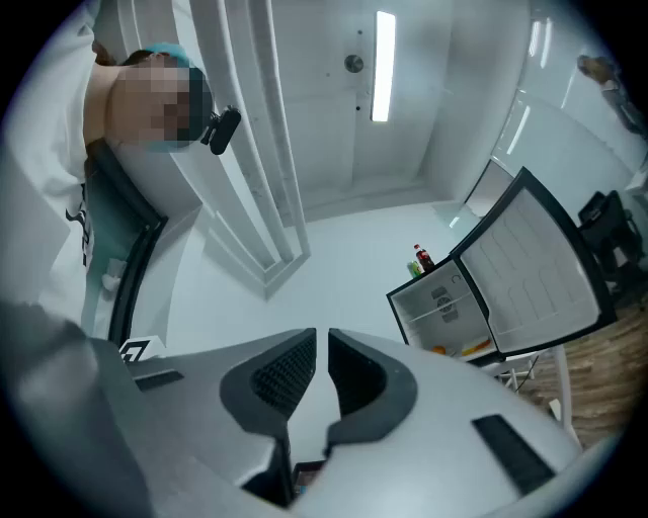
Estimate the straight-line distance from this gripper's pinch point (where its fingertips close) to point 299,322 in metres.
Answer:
1.311

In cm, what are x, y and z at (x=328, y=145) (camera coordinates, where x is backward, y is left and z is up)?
(-182.9, -4.4, 154.6)

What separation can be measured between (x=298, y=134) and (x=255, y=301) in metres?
2.018

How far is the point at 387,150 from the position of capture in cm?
203.7

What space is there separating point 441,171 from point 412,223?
134.5cm

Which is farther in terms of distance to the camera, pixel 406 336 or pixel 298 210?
pixel 298 210

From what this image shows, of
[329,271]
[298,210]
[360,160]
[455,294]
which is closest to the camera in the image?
[455,294]

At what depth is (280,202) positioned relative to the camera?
2.362 metres

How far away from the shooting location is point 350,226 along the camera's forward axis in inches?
74.20

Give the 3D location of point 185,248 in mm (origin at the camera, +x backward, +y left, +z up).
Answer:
(-502, 576, 37)

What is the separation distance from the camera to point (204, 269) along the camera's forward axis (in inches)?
27.51

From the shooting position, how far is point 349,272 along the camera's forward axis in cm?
151.7

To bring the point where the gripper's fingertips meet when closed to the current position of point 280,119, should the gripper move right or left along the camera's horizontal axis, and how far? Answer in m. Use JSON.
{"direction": "left", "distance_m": 0.215}

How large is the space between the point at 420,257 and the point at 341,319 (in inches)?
33.37

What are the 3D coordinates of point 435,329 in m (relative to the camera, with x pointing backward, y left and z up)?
(-0.708, -0.625, -0.408)

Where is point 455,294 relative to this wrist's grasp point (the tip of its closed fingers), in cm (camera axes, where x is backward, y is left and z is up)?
(-55.0, -69.5, -14.7)

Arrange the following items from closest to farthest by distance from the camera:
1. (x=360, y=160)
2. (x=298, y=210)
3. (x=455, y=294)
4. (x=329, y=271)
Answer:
(x=455, y=294), (x=298, y=210), (x=329, y=271), (x=360, y=160)

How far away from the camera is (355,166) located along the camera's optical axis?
220.3 cm

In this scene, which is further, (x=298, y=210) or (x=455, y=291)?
(x=298, y=210)

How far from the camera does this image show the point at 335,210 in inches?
87.65

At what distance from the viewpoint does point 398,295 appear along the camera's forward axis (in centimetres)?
76.4

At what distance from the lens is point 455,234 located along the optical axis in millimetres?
1665

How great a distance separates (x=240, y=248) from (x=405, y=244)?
1.698 metres

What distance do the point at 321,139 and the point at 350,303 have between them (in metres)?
2.051

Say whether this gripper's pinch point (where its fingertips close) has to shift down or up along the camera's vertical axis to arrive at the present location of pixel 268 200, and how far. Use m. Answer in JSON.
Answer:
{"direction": "up", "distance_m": 0.446}

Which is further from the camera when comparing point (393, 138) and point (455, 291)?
point (393, 138)

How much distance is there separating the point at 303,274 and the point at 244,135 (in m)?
1.261
